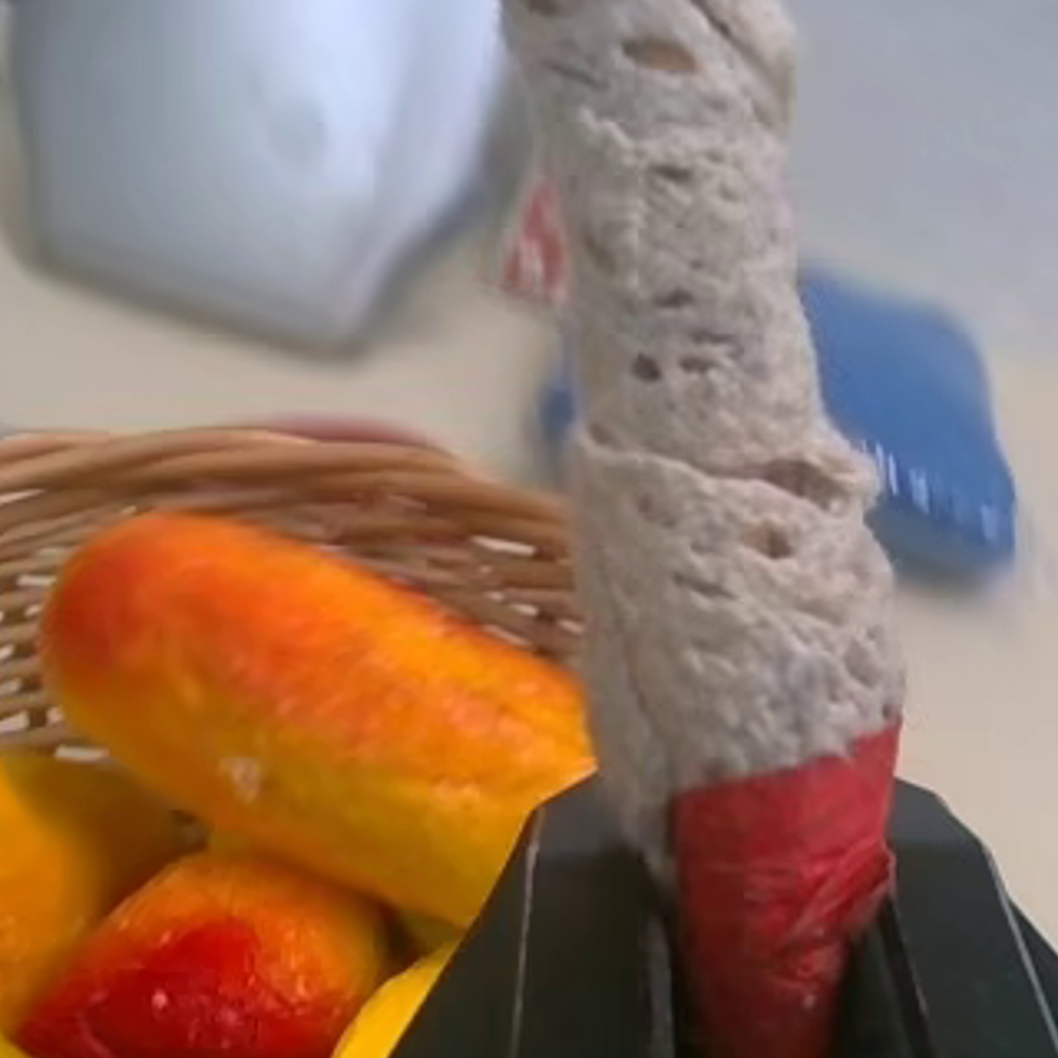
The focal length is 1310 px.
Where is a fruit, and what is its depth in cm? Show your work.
Position in the image: (348, 729)
Edge pixels: (247, 841), (370, 573)
Apparent size = √((370 - 247)² + (841 - 573)²) = 295 px
Real size ≈ 4.4 cm
Depth = focal length × real size / apparent size = 1310 × 4.4 / 295 = 19.5 cm
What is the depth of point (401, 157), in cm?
43.0
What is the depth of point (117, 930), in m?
0.191
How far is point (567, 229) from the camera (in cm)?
6.5
